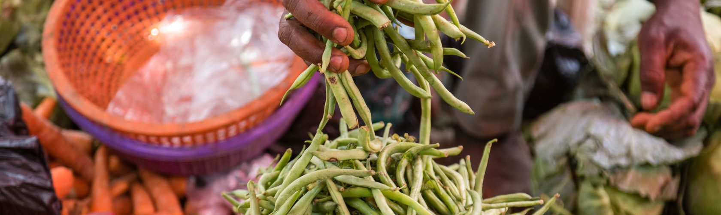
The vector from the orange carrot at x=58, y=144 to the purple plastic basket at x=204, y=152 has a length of 20.8 centimetres.
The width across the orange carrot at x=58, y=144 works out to 3.0 centimetres.
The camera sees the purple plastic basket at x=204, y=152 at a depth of 79.4 centimetres.
